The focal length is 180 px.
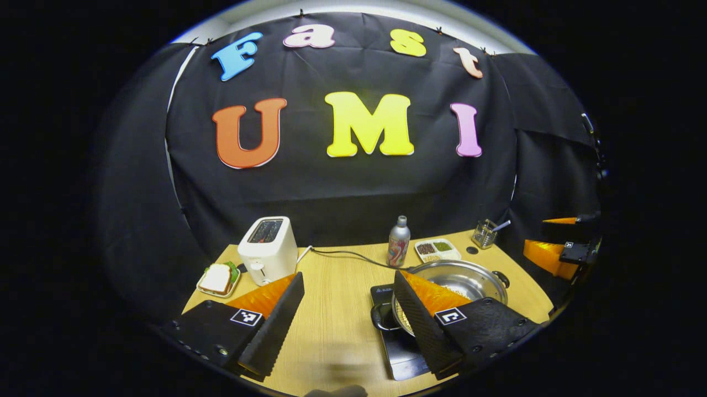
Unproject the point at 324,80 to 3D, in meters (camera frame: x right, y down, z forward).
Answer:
(-0.103, -0.515, 0.510)

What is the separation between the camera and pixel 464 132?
25.14 inches

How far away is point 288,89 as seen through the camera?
50.1 centimetres

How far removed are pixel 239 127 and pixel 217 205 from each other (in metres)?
0.385

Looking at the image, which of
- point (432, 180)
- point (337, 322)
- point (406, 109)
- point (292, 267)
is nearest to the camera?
point (337, 322)

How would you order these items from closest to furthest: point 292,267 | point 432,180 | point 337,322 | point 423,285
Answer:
point 423,285
point 337,322
point 292,267
point 432,180

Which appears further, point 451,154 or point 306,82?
point 451,154

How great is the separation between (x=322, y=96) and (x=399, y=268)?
0.728m

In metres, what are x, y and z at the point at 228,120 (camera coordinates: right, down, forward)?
(-0.480, -0.357, 0.492)

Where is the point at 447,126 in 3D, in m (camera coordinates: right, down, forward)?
(0.414, -0.370, 0.626)

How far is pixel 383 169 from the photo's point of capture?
0.673 meters

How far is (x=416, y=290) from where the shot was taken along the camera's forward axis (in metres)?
0.103

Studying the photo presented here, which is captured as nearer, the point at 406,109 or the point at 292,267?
the point at 292,267

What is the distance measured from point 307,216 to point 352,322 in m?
0.482

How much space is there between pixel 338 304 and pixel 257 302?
0.391 metres

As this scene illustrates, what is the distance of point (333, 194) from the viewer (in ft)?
2.232

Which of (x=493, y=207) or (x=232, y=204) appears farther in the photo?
(x=493, y=207)

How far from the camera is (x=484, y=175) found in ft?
2.433

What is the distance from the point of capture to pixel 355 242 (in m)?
0.773

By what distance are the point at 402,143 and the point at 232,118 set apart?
0.690m

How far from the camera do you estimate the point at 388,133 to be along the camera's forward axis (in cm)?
62.4

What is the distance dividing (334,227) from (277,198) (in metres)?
0.274

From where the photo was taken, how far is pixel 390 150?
65.3 cm
